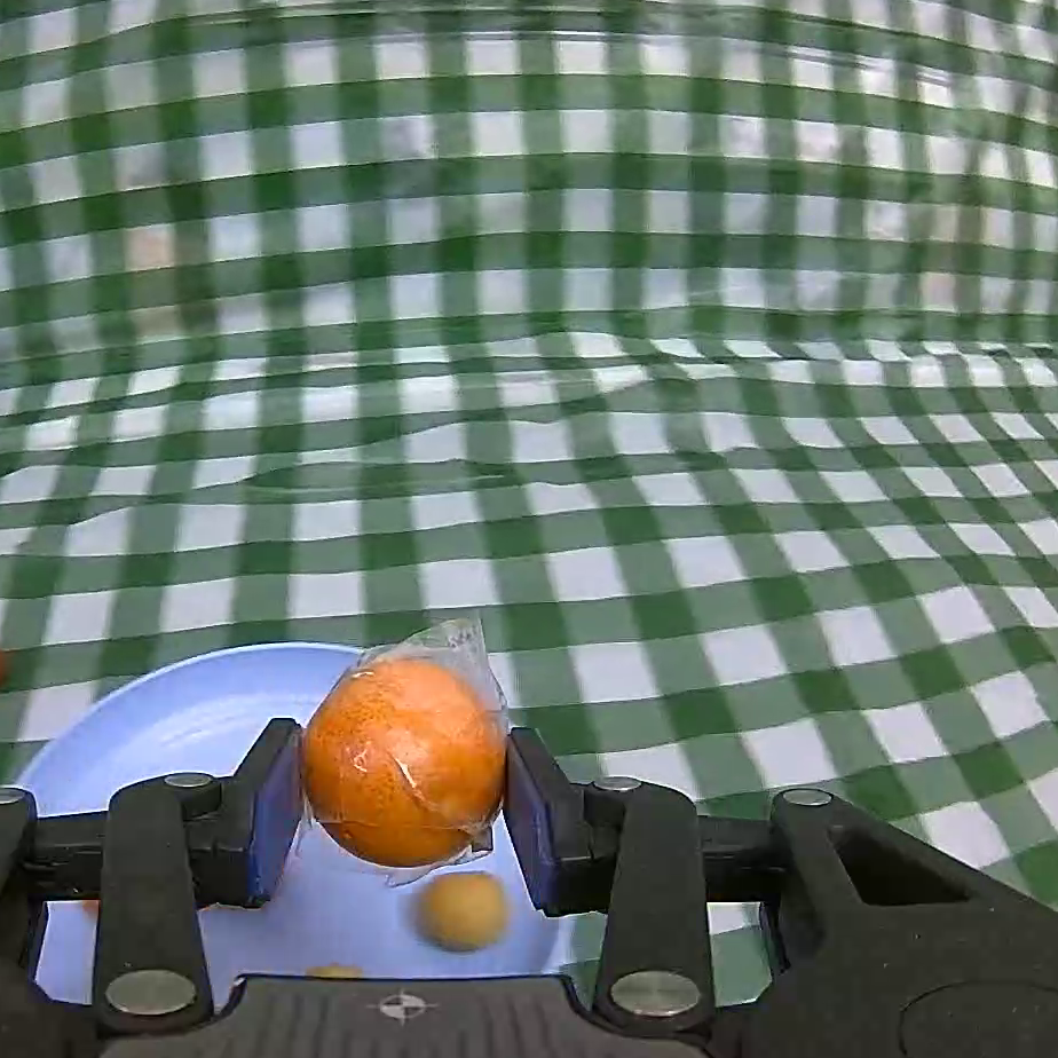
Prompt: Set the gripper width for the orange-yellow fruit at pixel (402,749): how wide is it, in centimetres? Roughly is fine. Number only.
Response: 3

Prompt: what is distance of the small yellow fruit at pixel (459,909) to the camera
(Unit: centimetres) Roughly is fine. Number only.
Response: 25

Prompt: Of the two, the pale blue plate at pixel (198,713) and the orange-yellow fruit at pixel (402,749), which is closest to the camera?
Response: orange-yellow fruit

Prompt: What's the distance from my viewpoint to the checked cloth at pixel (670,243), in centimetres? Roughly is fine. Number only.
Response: 58

